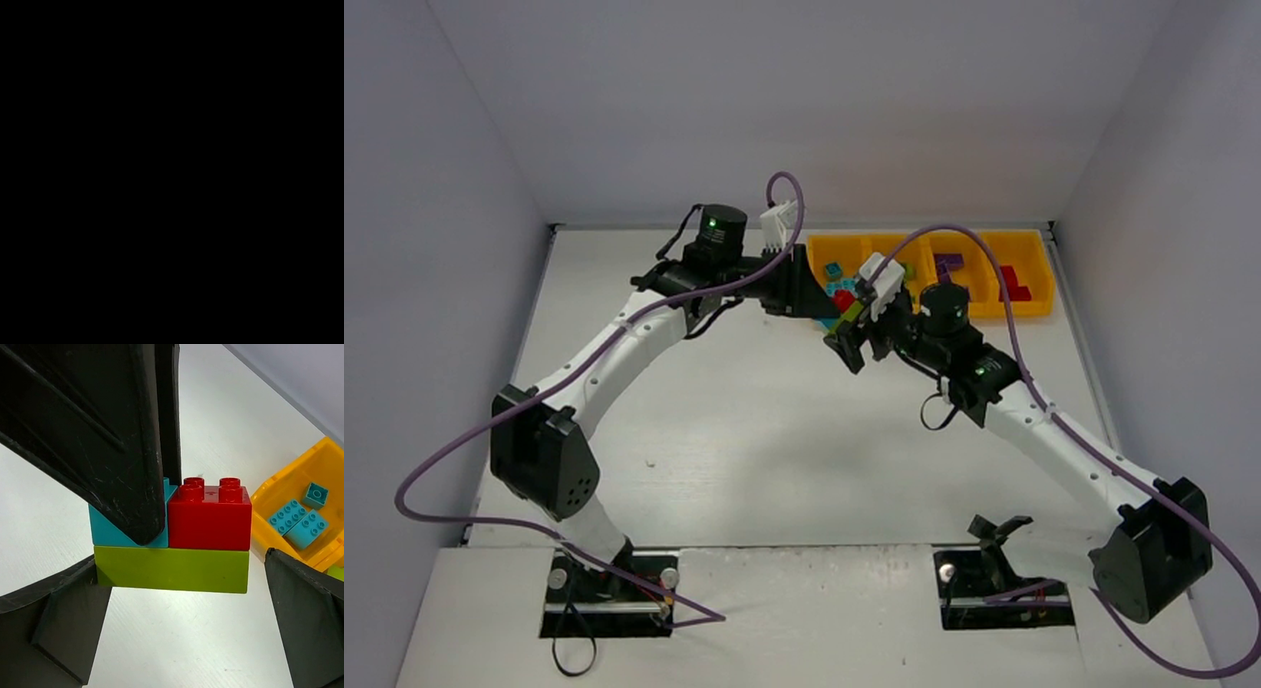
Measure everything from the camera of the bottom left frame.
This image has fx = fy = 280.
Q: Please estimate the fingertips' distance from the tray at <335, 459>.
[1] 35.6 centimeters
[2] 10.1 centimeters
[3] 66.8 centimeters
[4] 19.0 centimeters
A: [1]
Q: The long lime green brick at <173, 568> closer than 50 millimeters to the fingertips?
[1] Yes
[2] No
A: [1]
